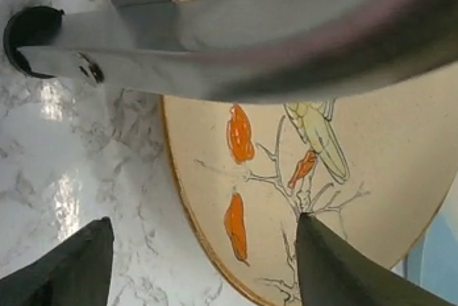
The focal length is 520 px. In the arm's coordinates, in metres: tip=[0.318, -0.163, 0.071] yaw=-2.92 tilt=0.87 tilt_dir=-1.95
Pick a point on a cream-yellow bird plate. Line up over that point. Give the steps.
Cream-yellow bird plate: at (367, 161)
Going straight down, the gripper lands at: (113, 189)
Gap right in the picture ≈ 0.140 m
Gap up in the picture ≈ -0.003 m
Picture right, in the arm's axes = (cos(yaw), sin(yaw)) = (cos(-2.92), sin(-2.92)) = (-0.976, -0.220)
Picture up, in the arm's axes = (-sin(yaw), cos(yaw)) = (0.220, -0.976)
Move = gap right × picture right + gap up × picture up = 0.140 × (-0.976, -0.220) + (-0.003) × (0.220, -0.976) = (-0.137, -0.028) m
Goal = tip + move = (0.318, -0.163) + (-0.137, -0.028) = (0.181, -0.191) m
Distance to move = √((-0.137)² + (-0.028)²) = 0.140 m
Lined up before the move (within 0.02 m)? 0.140 ≥ 0.02, so no
